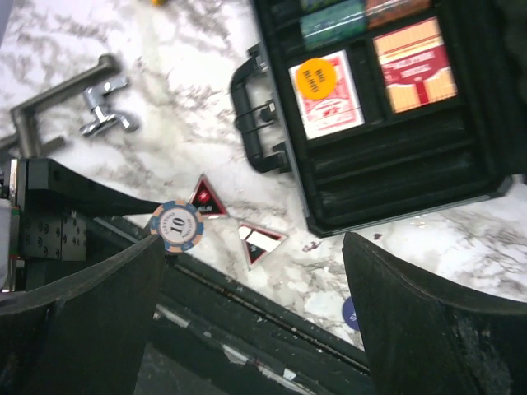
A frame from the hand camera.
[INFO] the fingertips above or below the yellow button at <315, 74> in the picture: Below
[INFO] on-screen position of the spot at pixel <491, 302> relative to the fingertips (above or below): Below
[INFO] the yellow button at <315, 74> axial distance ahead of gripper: 27.6 cm
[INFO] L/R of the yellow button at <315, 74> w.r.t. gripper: Right
